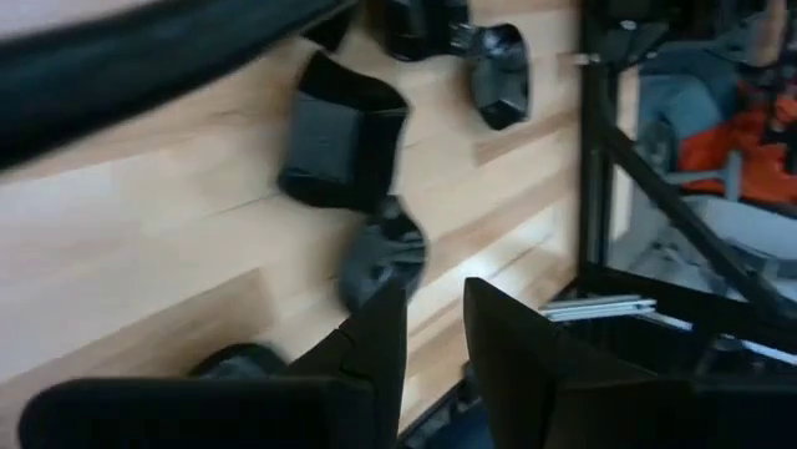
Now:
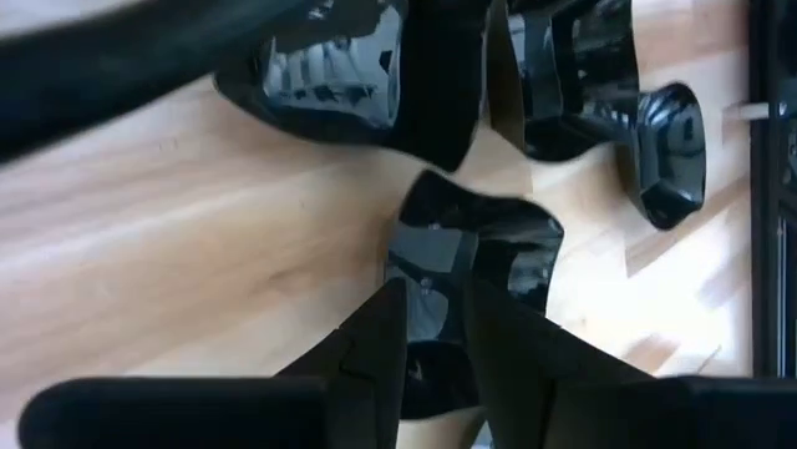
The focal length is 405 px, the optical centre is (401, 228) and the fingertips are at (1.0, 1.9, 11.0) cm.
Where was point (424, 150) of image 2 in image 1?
[314, 37]
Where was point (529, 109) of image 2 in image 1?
[398, 25]
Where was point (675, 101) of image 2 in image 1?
[510, 40]
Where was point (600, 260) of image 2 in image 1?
[451, 149]
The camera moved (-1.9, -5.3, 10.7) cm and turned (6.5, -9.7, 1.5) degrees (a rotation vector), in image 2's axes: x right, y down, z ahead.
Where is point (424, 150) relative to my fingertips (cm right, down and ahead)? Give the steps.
Same point in image 1: (314, 37)
Lens distortion: small
With the camera's turn undone = (314, 37) rotated by (-6.5, 9.7, -1.5) degrees = (382, 95)
Shift in y = 95 − 150 = -55 px
Pixels from centre = 95 − 228 = -133 px
Depth = (focal length × move down − pixels from centre × move ahead) / shift = (405 × (-5.3) − (-133) × 10.7) / (-55) = (-2146.5 − (-1423.1)) / (-55) = -723.4 / (-55) = 13.2 cm
Right of the camera = (x − centre x) × depth / focal length = (424 − 401) × 13.2 / 405 = 0.7 cm
Down from the camera = (y − centre y) × depth / focal length = (150 − 228) × 13.2 / 405 = -2.5 cm
Offset = (right, down, depth) − fingertips = (0.7, -2.5, 13.2) − (1.0, 1.9, 11.0) = (-0.3, -4.4, 2.2) cm
Between the fingers? no
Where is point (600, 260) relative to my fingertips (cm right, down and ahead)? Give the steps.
Same point in image 1: (451, 149)
Lens distortion: small
With the camera's turn undone = (451, 149) rotated by (-6.5, 9.7, -1.5) degrees = (520, 192)
Shift in x = 520 − 600 = -80 px
Pixels from centre = 520 − 401 = 119 px
Depth = (focal length × move right − pixels from centre × move ahead) / shift = (405 × (-1.9) − 119 × 10.7) / (-80) = (-769.5 − 1273.3) / (-80) = -2042.8 / (-80) = 25.5 cm
Right of the camera ≈ 12.7 cm
Down from the camera ≈ 2.0 cm
Offset = (right, down, depth) − fingertips = (12.7, 2.0, 25.5) − (1.0, 1.9, 11.0) = (11.7, 0.1, 14.5) cm
Between the fingers? no
